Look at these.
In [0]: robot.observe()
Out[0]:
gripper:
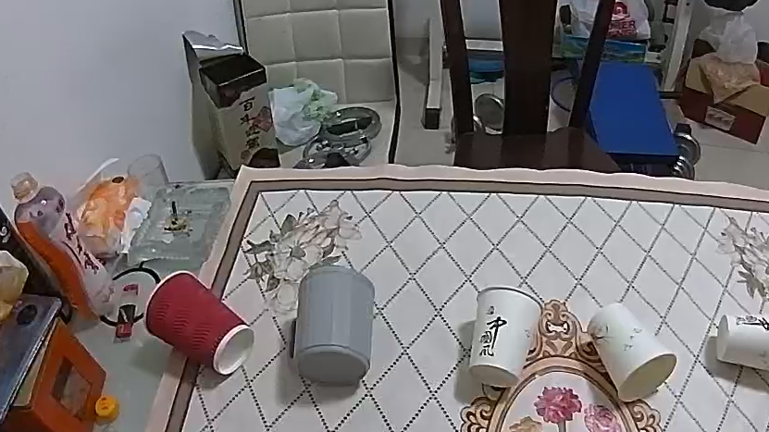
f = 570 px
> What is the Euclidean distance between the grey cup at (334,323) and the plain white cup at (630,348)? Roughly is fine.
~30 centimetres
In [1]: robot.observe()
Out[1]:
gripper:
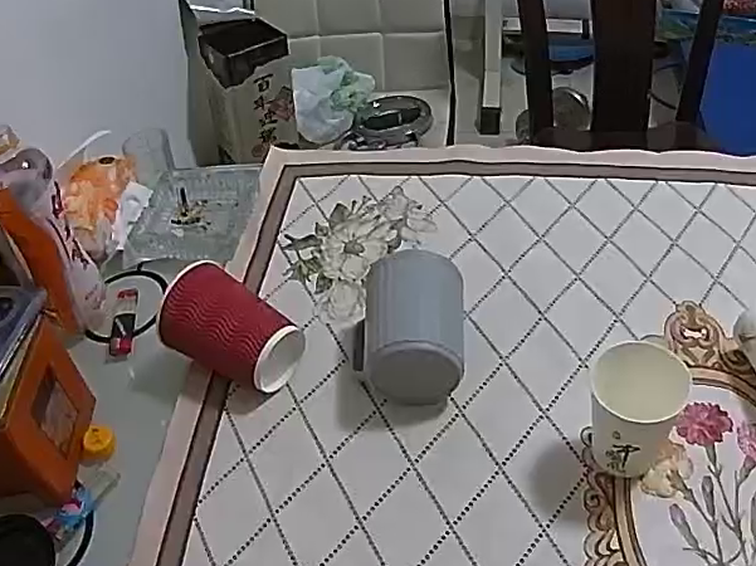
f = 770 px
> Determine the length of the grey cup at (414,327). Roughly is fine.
~13 centimetres
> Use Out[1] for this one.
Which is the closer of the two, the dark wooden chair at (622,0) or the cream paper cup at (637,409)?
The cream paper cup
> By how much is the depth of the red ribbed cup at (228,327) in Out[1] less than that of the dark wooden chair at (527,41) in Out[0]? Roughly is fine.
60 centimetres
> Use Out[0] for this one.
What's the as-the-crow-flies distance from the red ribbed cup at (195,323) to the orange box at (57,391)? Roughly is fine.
~17 centimetres
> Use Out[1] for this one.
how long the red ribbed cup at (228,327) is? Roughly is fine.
~13 centimetres
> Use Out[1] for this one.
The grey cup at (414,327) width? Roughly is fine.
~8 centimetres
